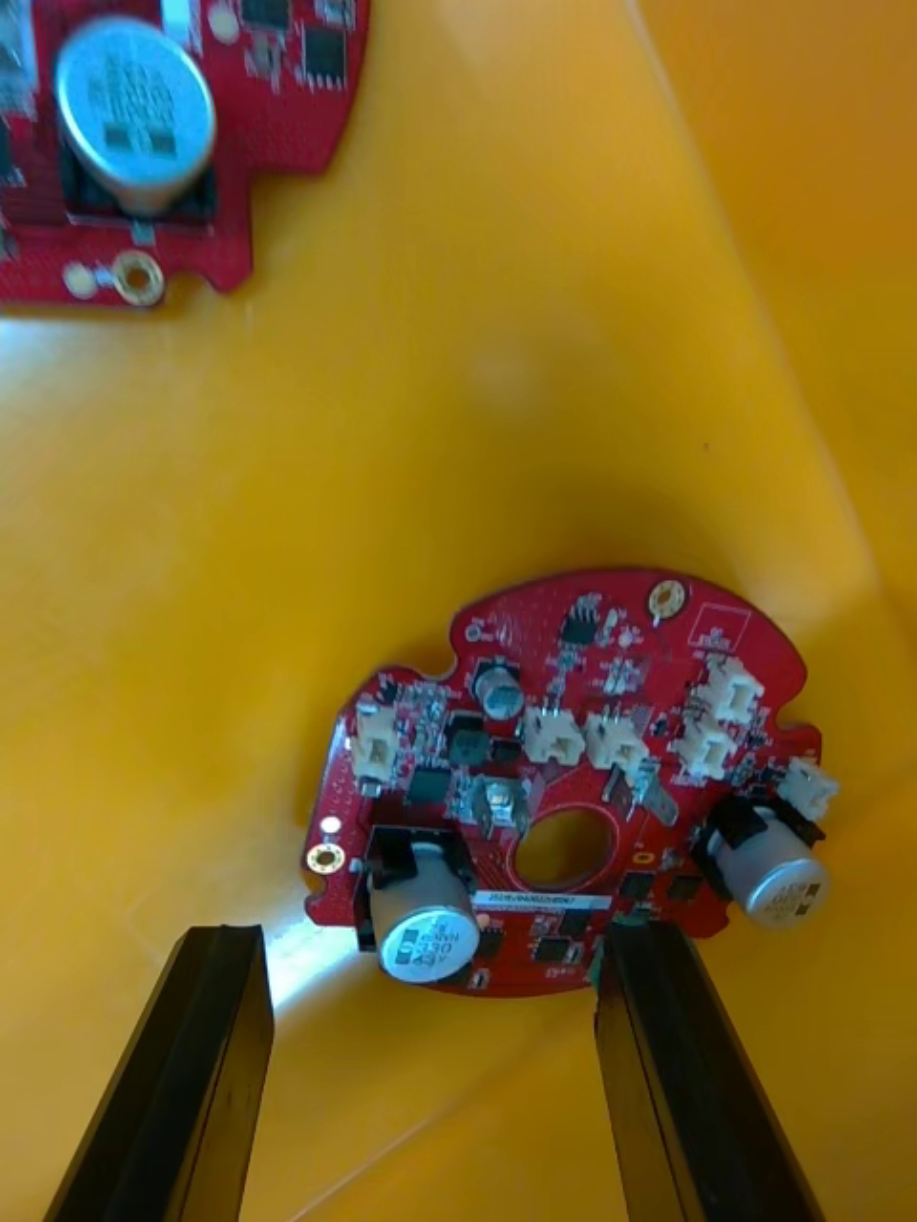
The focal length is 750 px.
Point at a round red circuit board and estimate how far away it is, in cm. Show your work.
Position in the image: (574, 781)
Opposite edges: (302, 854), (779, 723)
Apparent size = sqrt((779 - 302)^2 + (854 - 723)^2) = 495 px
Actual size: about 8.5 cm
Distance = focal length * actual size / apparent size = 750 * 8.5 / 495 = 12.9 cm
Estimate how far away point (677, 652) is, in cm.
12.2
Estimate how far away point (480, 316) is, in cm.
11.5
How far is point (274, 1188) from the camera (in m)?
0.146
